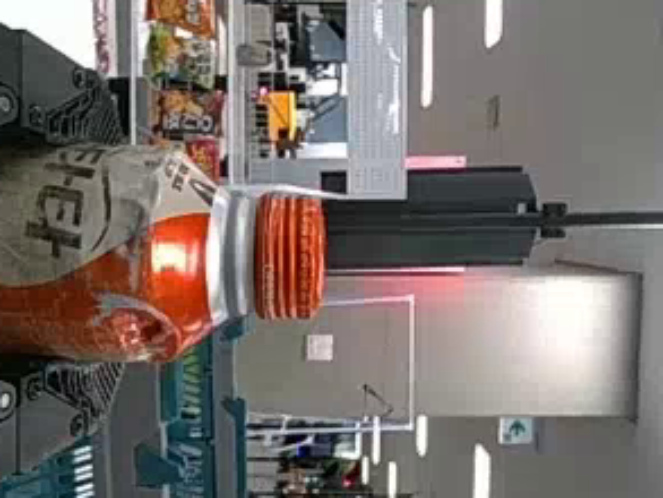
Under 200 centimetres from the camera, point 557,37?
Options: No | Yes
No

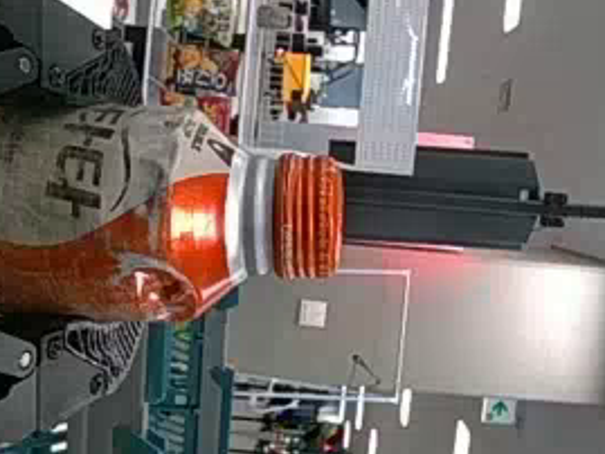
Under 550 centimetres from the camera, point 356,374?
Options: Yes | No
Yes

